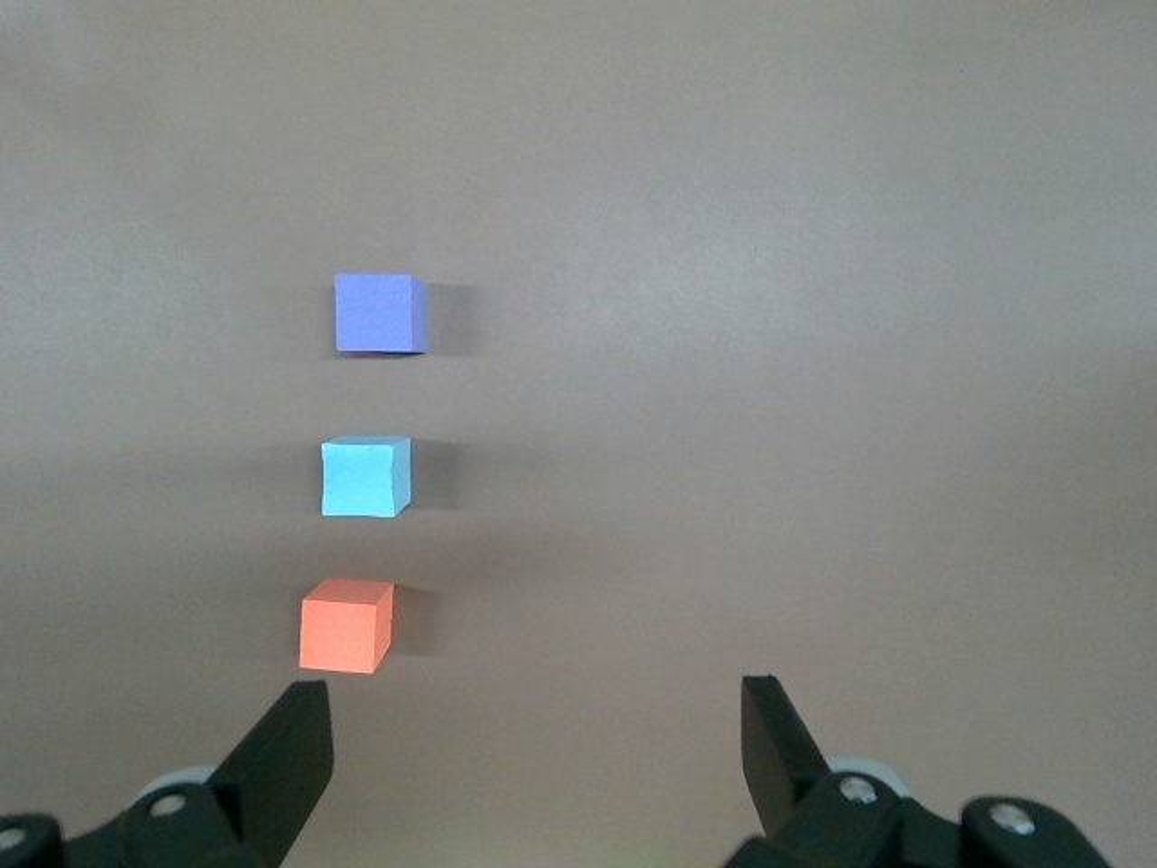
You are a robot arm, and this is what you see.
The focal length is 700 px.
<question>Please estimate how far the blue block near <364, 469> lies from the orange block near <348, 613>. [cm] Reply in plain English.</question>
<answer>That's roughly 12cm.</answer>
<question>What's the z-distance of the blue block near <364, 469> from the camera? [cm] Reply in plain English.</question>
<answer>About 56cm.</answer>
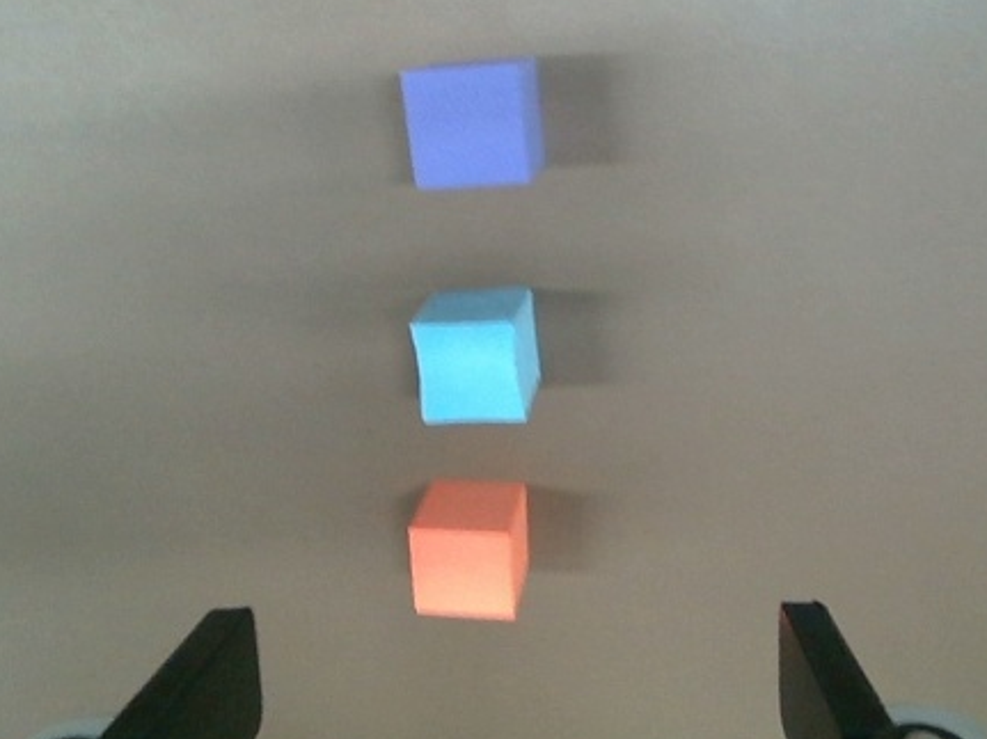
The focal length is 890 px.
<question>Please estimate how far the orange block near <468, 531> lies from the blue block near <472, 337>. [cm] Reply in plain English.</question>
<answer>That's roughly 13cm.</answer>
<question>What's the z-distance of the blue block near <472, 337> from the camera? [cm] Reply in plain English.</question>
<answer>About 48cm.</answer>
